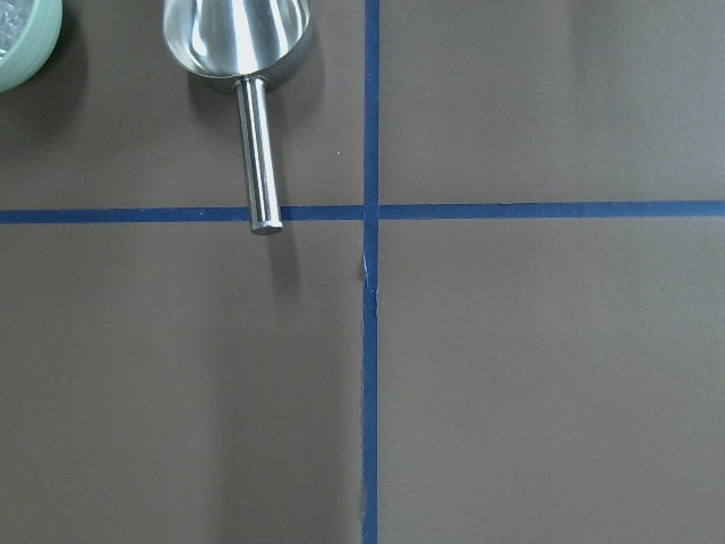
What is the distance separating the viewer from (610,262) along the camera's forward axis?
13.48 inches

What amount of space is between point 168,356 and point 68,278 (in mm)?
92

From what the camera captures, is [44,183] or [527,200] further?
[44,183]

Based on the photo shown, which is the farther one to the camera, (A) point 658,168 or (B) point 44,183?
(B) point 44,183

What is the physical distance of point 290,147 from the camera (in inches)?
14.23

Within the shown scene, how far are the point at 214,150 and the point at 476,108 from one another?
0.597ft

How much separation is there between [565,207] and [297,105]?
194mm

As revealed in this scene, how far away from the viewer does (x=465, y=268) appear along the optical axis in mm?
349

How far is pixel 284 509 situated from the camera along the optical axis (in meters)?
0.35

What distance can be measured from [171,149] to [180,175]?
2.0 centimetres

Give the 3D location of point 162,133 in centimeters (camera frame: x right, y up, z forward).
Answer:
(-14.2, 9.7, 36.9)

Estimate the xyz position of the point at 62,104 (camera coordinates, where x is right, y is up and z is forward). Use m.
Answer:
(-0.216, 0.119, 0.376)

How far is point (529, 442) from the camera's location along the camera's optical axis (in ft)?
1.12

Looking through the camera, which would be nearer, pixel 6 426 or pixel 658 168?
pixel 658 168

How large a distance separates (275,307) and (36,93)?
23.5 cm

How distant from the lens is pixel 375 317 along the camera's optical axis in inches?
13.90

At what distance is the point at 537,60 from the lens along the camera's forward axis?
1.150 feet

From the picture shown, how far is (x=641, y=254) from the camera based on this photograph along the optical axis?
1.119 feet

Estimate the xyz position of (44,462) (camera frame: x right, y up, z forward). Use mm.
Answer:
(-224, -136, 367)

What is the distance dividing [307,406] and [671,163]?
28.9 centimetres

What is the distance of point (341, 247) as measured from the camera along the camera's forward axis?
1.169 ft
